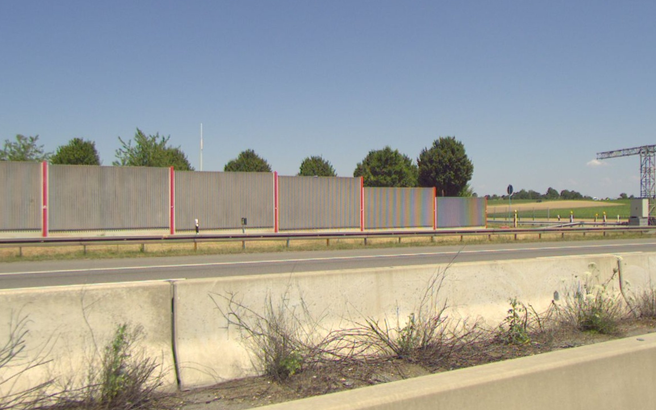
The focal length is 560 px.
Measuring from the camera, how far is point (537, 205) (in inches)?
2203

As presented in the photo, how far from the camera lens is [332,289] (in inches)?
207

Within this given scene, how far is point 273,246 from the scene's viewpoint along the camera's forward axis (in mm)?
22709

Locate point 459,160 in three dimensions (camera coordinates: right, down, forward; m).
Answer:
(16.41, -5.30, 69.82)

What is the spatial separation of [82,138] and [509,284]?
74846mm

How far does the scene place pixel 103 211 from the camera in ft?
90.5

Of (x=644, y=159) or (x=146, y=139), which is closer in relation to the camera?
(x=644, y=159)

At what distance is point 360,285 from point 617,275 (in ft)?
10.8

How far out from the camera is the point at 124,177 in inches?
1107

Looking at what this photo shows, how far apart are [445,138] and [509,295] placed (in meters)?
66.1

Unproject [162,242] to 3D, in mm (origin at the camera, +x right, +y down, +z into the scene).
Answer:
(-7377, 1600, 24848)

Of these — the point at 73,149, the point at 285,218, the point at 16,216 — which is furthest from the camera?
the point at 73,149

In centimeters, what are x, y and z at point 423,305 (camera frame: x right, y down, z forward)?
(98, 98, 575)

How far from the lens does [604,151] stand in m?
49.8

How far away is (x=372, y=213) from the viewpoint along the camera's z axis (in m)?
36.0

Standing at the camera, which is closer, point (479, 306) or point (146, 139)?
point (479, 306)

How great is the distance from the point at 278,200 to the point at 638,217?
30088 millimetres

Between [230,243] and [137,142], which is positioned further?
[137,142]

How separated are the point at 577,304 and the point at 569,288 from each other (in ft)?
0.69

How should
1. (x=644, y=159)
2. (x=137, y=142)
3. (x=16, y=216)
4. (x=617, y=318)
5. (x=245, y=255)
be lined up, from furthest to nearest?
(x=137, y=142), (x=644, y=159), (x=16, y=216), (x=245, y=255), (x=617, y=318)

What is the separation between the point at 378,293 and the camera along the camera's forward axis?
555 centimetres

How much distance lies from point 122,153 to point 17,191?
30.8m

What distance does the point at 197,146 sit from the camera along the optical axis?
132 feet
